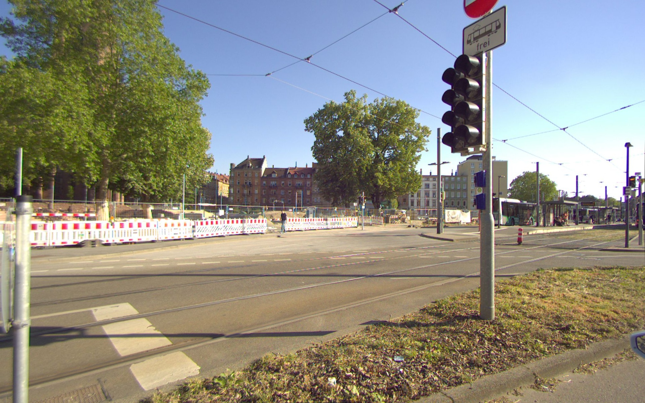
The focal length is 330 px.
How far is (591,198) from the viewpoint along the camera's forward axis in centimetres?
4783

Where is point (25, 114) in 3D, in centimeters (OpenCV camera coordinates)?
(-2012, -577, 2220)

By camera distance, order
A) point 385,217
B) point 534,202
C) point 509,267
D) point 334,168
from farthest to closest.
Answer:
point 334,168, point 385,217, point 534,202, point 509,267

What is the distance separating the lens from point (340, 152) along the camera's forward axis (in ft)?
163

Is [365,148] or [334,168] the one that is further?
[334,168]

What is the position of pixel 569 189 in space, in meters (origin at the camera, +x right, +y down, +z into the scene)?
(36.78, -2.12, 49.71)

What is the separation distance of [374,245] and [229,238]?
8632 millimetres

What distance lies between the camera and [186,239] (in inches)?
649

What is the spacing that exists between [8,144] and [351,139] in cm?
3701

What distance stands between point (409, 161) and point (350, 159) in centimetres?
1037

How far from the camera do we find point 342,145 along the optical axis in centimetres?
5114

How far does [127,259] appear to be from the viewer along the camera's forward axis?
10.0 metres

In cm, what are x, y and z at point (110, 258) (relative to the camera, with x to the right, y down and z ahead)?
(-676, 164, 1043)

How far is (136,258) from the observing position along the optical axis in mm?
10186

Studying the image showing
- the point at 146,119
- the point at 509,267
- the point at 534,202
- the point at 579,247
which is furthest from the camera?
the point at 534,202

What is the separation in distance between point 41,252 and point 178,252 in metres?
4.12

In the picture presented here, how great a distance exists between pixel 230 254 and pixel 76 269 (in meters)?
4.18

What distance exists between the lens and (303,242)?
15.1 meters

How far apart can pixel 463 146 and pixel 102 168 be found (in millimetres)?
32742

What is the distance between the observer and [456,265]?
9003 millimetres

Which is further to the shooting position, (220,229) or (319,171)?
(319,171)

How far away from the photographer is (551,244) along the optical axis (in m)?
15.6

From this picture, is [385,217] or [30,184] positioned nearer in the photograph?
[385,217]
